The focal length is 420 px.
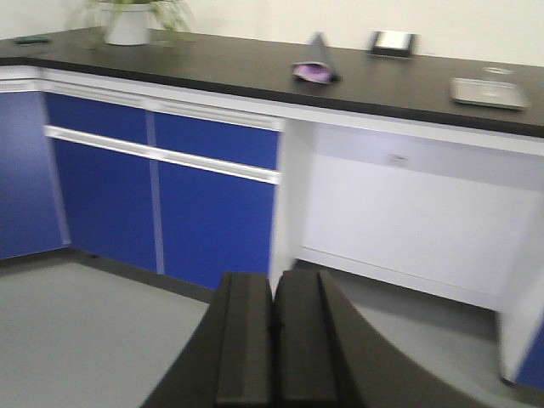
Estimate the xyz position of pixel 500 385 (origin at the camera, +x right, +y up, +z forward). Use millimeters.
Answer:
(646, -556, 1202)

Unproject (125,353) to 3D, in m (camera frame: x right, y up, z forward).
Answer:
(-0.418, -0.464, 1.200)

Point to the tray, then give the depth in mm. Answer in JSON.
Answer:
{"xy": [490, 93], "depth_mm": 1019}

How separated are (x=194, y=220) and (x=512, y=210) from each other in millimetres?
967

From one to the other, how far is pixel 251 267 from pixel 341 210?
41.4cm

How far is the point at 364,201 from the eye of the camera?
145.5 cm

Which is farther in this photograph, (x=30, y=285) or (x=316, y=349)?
(x=30, y=285)

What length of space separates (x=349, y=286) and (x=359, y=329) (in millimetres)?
1522

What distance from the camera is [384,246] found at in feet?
4.914

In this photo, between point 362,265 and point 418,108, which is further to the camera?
point 362,265

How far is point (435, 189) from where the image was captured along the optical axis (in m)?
1.344

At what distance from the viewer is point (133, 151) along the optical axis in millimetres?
1273

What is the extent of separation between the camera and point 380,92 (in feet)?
3.352

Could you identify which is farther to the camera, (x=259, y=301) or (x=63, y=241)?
(x=63, y=241)

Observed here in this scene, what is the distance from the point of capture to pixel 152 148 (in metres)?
1.240

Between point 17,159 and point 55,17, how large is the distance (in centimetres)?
62.5

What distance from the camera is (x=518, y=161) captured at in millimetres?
1219

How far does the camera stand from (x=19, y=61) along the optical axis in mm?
1218
